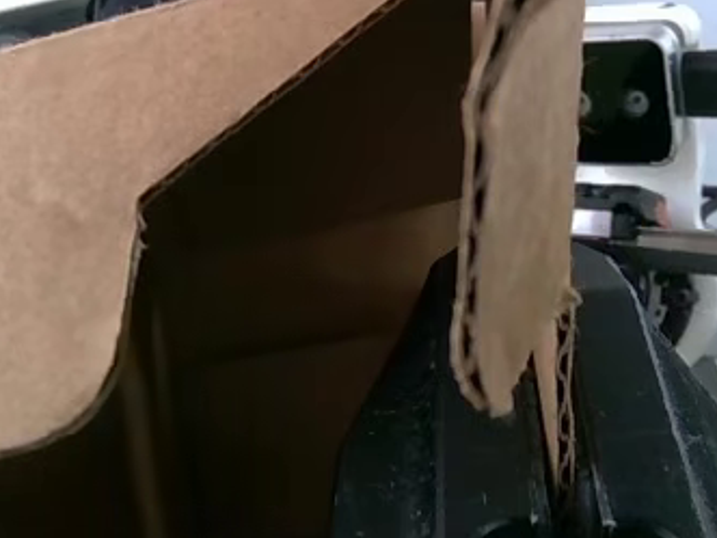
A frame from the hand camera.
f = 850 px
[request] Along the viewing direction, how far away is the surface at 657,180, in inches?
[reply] 9.4in
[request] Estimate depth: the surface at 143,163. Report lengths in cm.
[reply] 7.5cm
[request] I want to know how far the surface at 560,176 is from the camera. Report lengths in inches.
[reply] 2.7in
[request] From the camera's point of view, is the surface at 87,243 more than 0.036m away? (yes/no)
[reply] Yes
